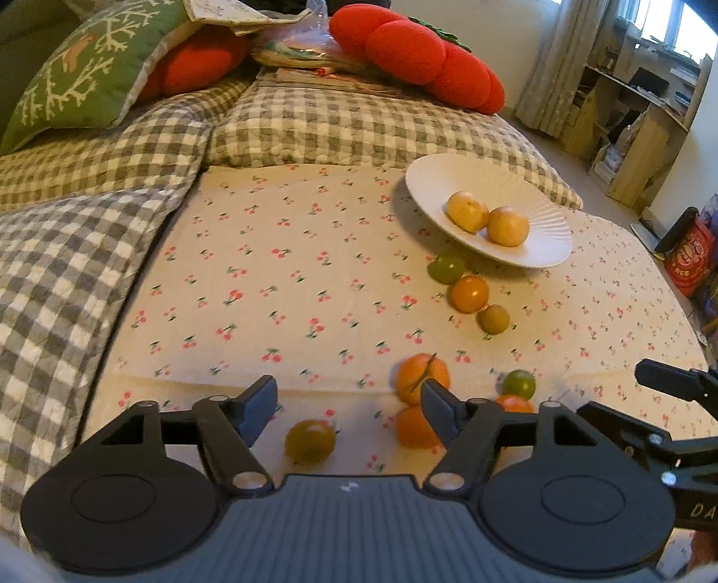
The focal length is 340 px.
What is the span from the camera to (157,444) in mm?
67

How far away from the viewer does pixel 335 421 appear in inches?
8.61

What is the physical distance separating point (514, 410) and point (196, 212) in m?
0.358

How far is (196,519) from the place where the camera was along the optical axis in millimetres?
47

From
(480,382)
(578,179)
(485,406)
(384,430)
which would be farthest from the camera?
(578,179)

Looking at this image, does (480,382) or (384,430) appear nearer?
(384,430)

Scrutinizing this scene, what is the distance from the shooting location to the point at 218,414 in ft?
0.290

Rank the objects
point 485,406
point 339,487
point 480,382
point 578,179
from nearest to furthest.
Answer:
point 339,487 < point 485,406 < point 480,382 < point 578,179

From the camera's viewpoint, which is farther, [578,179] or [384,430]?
[578,179]

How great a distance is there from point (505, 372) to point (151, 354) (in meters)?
0.288

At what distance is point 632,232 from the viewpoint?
1.269m

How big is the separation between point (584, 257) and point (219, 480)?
50.5 cm

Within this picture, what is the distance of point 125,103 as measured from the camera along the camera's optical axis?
0.300m

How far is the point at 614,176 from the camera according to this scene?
139.0cm

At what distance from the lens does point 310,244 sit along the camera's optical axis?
0.323m

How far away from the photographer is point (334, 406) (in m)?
0.226

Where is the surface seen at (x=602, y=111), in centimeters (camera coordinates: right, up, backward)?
(176.8, 136.7, -151.8)

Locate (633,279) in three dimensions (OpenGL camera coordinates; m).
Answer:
(0.451, 0.045, -0.387)

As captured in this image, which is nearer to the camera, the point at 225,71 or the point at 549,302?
the point at 549,302

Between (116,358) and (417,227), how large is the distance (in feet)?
1.066

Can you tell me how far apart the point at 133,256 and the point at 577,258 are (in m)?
0.528

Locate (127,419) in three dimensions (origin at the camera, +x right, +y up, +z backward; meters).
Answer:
(-0.066, -0.034, -0.080)

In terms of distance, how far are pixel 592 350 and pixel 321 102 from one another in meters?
0.464
